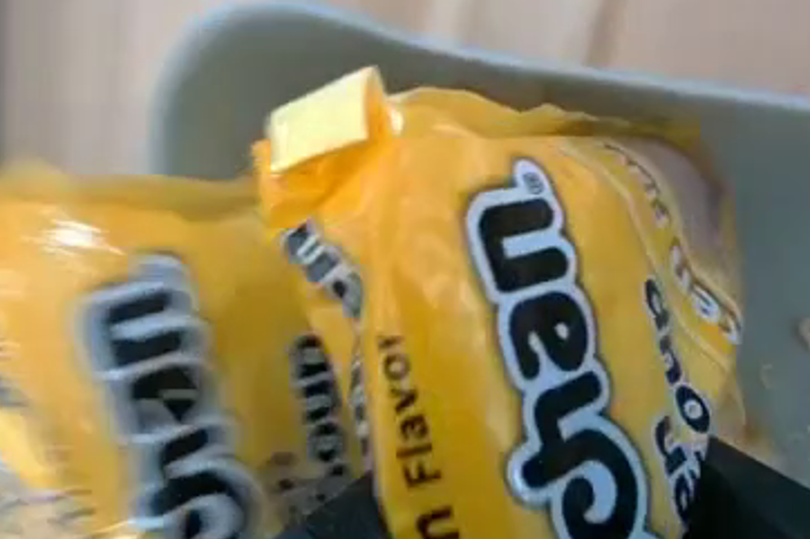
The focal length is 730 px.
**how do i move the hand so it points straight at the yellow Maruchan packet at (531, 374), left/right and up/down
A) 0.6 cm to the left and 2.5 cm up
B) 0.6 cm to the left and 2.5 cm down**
A

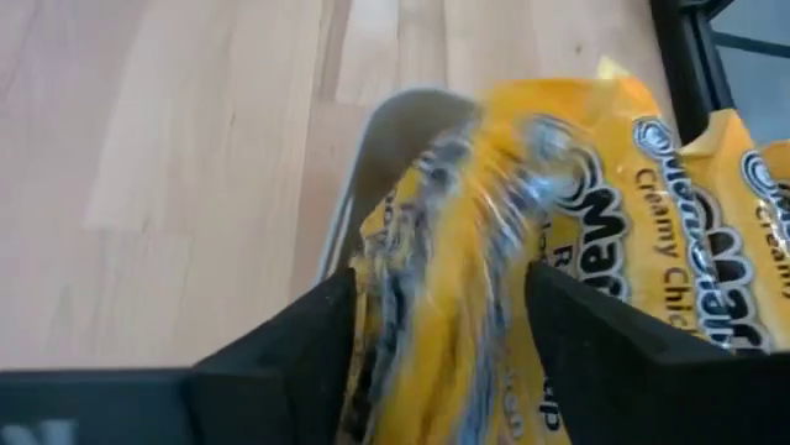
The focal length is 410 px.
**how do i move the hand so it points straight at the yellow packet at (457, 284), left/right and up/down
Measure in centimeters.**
0.5 cm to the right and 0.6 cm up

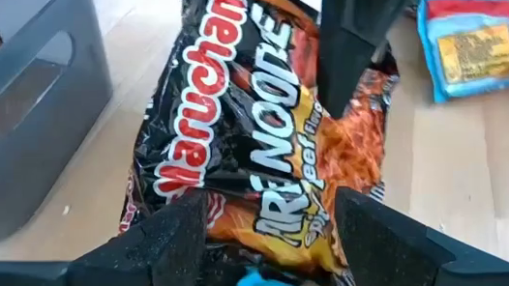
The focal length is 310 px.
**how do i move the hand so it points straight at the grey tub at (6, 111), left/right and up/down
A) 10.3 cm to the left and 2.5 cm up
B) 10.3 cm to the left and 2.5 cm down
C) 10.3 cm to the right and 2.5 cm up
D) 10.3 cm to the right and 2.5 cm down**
A

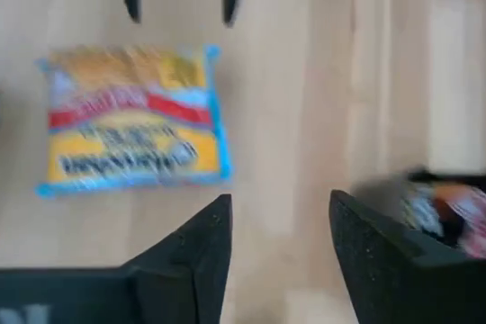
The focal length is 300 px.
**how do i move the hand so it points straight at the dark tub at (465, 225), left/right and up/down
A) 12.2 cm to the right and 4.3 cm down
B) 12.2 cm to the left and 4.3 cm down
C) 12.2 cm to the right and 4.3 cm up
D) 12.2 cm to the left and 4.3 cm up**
A

